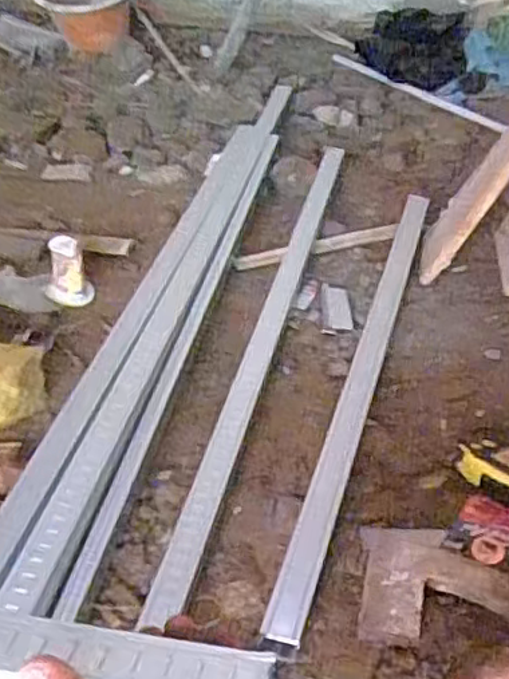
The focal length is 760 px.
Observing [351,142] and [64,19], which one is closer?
[351,142]

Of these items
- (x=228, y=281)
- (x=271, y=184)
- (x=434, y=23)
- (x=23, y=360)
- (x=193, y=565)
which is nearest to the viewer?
(x=193, y=565)

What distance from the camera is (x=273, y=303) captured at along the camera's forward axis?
1.09 metres

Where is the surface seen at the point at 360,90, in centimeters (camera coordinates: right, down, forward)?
(23.5, -54.9, 164.8)

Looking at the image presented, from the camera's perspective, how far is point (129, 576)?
2.451 ft

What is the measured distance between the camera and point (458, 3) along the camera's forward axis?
1.84 metres

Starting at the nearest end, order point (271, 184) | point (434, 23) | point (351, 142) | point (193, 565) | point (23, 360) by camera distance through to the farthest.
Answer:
point (193, 565) < point (23, 360) < point (271, 184) < point (351, 142) < point (434, 23)

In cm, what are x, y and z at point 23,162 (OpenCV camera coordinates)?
(-43.2, -33.3, 145.0)

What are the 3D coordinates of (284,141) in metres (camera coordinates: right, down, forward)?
(0.058, -0.374, 1.421)

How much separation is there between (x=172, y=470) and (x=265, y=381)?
189 mm

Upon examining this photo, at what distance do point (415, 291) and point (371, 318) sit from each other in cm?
11.8

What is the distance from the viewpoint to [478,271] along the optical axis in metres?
1.17

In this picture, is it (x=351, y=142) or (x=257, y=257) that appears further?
(x=351, y=142)

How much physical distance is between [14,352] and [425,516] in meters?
0.51

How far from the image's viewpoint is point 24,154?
1.47 m

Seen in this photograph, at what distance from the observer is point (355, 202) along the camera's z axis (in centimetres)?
133.5

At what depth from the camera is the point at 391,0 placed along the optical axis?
1.91 m

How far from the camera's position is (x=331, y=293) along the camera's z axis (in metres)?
1.07

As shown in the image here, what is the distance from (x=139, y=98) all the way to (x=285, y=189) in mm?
475

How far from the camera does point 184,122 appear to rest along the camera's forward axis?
1.54 metres

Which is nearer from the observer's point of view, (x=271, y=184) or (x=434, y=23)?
(x=271, y=184)

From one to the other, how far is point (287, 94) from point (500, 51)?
52.6cm

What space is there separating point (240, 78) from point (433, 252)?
0.73 metres
